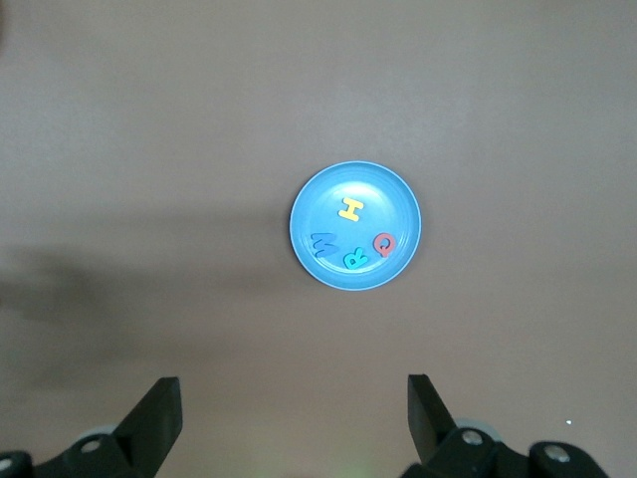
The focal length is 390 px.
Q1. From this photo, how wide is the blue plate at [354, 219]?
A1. roughly 19.7 cm

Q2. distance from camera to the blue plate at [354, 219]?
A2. roughly 59.4 cm

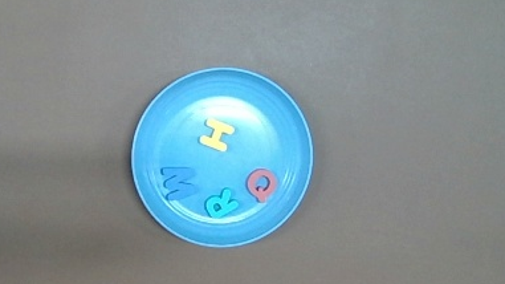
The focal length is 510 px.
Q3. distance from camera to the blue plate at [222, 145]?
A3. roughly 57.4 cm

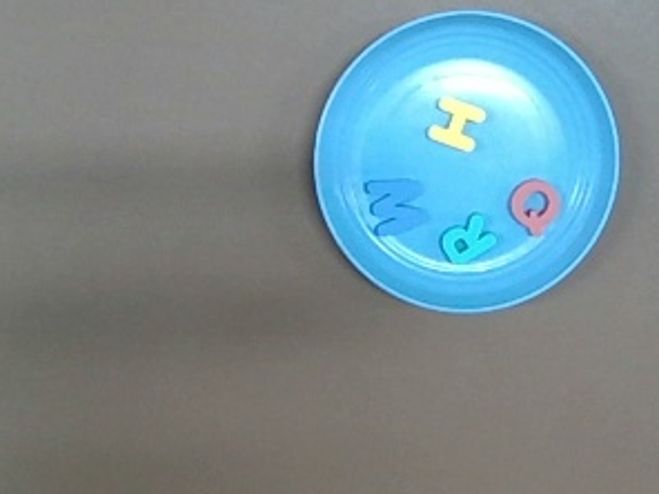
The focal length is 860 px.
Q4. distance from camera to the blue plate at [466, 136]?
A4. roughly 57.2 cm

